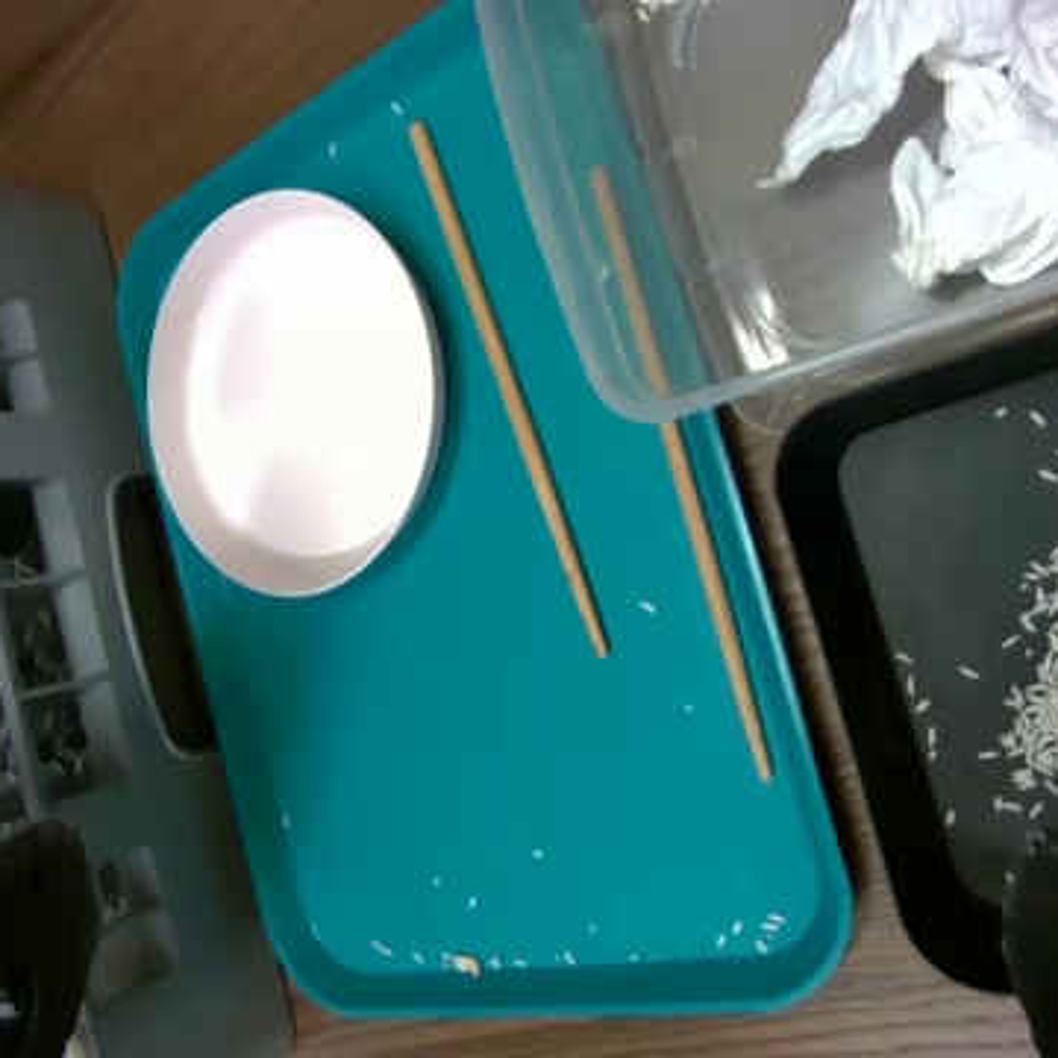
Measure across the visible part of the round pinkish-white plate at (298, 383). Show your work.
Physical size ~ 18.6 cm
Opposite edges: (295, 192), (295, 595)
Apparent size = 595 - 192 = 403 px
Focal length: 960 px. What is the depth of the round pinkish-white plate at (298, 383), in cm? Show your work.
Depth = focal length * physical size / apparent size = 960 * 18.6 / 403 = 44.3 cm
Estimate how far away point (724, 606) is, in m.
0.36
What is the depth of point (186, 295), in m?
0.48
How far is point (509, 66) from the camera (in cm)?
27.6
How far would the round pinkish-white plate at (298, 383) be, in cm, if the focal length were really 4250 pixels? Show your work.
Depth = focal length * physical size / apparent size = 4250 * 18.6 / 403 = 196.2 cm
